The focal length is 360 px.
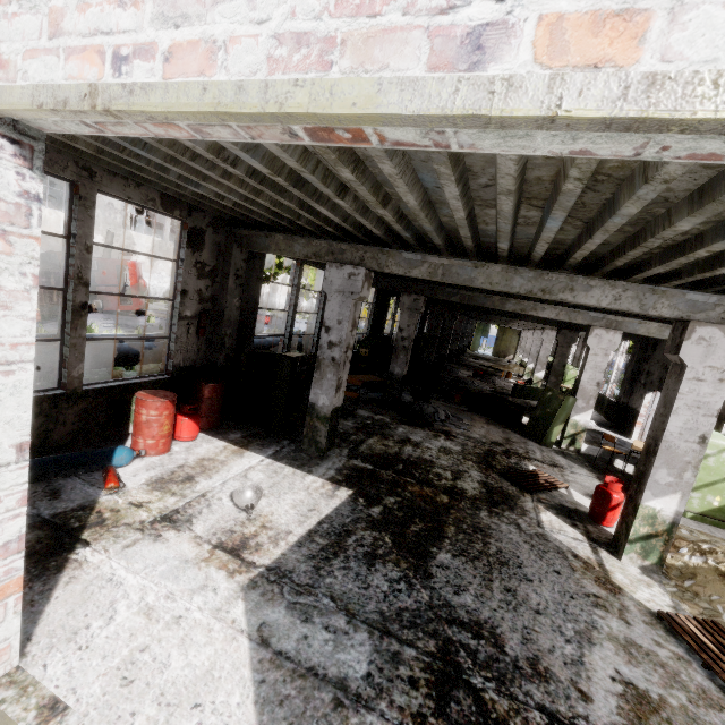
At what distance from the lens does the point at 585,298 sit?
5840 mm

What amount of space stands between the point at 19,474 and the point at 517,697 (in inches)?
179

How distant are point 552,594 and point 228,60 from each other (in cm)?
623

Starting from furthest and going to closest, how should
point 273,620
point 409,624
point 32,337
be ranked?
point 409,624 → point 273,620 → point 32,337

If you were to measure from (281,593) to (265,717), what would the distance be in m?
1.21

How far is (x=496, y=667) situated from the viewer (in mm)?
3605

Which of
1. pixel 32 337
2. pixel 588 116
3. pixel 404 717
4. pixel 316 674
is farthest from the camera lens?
pixel 316 674

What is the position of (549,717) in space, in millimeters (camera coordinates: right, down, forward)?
(1670, 3163, 3229)

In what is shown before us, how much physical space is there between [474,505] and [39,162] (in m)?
7.24

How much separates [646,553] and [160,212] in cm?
1006

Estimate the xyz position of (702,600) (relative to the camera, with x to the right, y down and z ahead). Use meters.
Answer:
(4.90, 3.43, 5.21)

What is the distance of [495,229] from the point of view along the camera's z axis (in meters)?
5.27

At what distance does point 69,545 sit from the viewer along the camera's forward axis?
4.06 metres

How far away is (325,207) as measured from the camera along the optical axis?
5379 millimetres

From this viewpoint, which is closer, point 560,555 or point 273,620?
point 273,620

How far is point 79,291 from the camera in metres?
5.57

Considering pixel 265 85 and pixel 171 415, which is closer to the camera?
pixel 265 85

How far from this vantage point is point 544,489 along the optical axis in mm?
7910

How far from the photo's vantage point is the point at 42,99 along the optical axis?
1763mm

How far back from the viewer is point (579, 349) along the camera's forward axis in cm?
2681

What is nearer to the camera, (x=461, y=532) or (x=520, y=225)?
(x=520, y=225)

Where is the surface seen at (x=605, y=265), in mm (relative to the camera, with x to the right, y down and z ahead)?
(3663, -1460, 5465)

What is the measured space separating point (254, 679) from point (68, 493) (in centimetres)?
370
